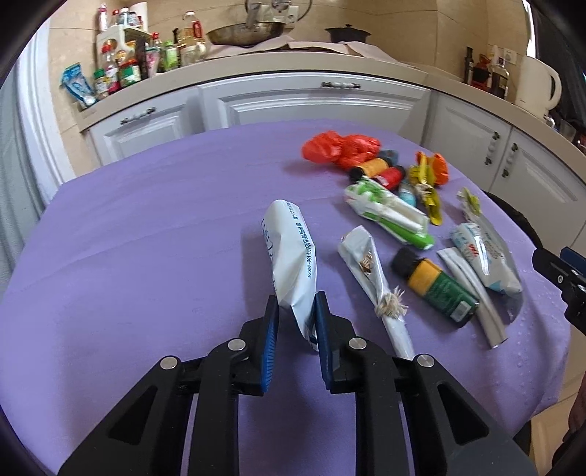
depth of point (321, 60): 19.0 inches
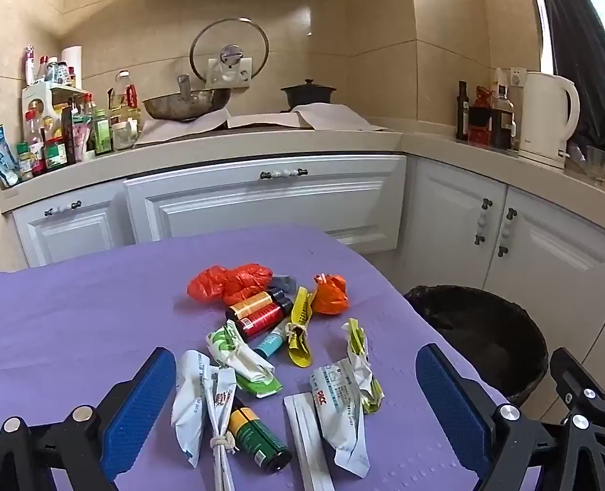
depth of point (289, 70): 46.3 inches
